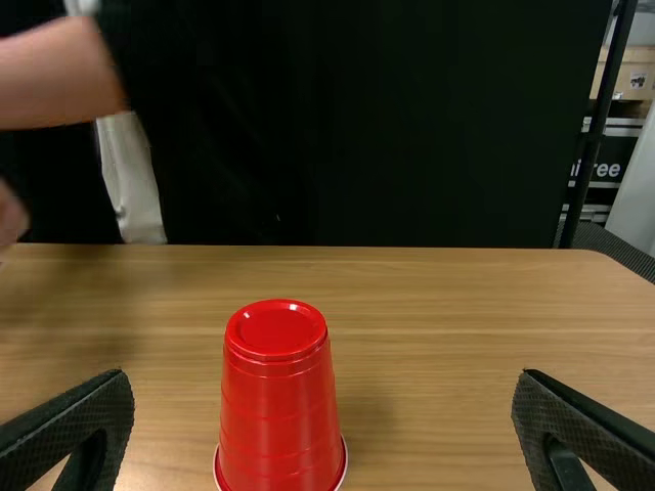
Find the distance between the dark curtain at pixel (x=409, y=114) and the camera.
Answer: 74.0 cm
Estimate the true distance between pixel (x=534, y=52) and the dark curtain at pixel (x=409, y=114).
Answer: 26.5 cm
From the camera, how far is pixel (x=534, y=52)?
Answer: 74.0 cm
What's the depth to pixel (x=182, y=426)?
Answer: 31.3 cm
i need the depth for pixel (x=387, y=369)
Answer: 37.8 cm
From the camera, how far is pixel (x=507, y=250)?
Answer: 63.1 cm
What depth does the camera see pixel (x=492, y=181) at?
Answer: 83.0 cm
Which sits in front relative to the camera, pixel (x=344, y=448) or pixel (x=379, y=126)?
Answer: pixel (x=344, y=448)
